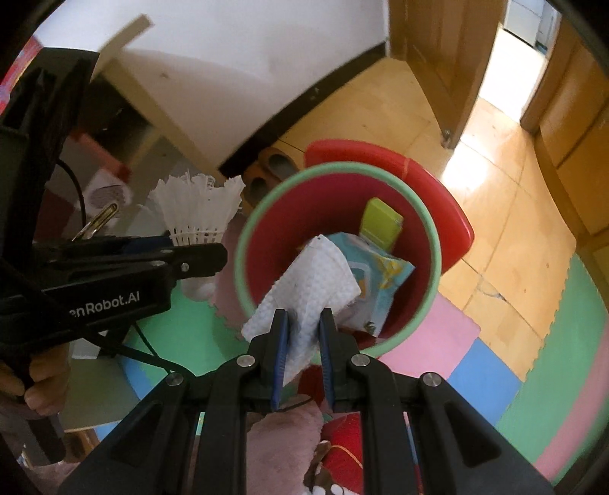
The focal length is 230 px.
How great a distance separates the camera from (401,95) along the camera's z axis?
88.9 cm

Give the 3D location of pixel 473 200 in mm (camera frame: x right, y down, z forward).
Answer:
(635, -206, 697)

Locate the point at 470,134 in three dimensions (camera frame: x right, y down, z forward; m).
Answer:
(0.756, -0.553, 0.762)

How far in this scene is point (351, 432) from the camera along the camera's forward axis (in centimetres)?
42.9

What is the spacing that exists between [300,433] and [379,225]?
0.45 m

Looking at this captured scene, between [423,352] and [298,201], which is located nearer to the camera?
[298,201]

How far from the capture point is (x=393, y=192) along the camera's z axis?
278 mm

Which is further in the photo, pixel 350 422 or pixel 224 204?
pixel 350 422

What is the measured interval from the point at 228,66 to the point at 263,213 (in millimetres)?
637

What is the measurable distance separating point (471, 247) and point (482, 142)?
542mm

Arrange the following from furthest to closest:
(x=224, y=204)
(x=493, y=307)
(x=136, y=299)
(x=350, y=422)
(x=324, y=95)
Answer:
(x=324, y=95) → (x=493, y=307) → (x=350, y=422) → (x=224, y=204) → (x=136, y=299)

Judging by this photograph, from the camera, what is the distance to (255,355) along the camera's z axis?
0.270ft

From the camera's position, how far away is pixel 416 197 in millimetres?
258

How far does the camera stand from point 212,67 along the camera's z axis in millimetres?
509

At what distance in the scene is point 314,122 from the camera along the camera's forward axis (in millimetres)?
929

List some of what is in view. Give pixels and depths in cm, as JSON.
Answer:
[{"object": "yellow-green pack", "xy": [381, 221], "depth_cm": 29.8}, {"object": "crumpled white paper towel", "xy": [308, 281], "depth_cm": 11.7}, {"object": "light blue snack wrapper", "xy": [385, 278], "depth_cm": 29.4}]

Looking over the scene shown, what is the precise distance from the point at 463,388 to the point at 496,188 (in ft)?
2.51

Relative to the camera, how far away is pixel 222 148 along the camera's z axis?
2.533ft
